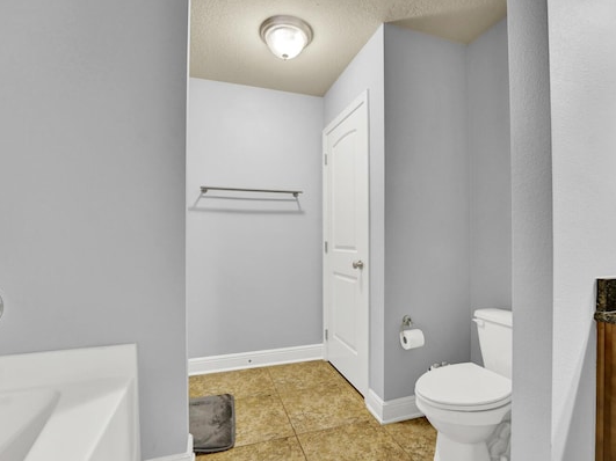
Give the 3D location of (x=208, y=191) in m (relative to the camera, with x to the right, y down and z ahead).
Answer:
(-0.82, -0.32, 2.77)

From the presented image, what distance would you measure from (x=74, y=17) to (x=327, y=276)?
227 centimetres

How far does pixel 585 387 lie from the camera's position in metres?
1.00

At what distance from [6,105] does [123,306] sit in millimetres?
837

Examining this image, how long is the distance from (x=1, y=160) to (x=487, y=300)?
7.96ft

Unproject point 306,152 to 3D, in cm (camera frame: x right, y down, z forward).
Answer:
(0, -71, 303)

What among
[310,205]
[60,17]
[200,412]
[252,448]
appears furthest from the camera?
[310,205]

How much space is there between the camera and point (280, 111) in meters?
2.98

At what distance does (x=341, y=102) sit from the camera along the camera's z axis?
2649mm

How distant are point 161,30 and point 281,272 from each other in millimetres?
1972

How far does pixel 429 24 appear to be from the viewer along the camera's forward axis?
2020 mm

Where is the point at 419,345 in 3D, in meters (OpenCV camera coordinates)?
(0.65, 0.67, 1.90)

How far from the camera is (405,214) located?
2.01 metres

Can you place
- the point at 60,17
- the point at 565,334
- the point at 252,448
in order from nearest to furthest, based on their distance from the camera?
the point at 565,334, the point at 60,17, the point at 252,448

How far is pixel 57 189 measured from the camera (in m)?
1.29

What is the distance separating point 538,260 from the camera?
97 centimetres

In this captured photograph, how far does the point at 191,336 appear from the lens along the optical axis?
106 inches

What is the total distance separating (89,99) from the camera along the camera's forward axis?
1.32 metres

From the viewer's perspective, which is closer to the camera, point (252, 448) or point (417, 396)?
point (417, 396)

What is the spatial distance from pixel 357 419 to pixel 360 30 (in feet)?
7.85

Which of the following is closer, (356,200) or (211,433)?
(211,433)

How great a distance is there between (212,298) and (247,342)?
48 centimetres

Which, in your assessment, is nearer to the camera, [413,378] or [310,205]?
[413,378]
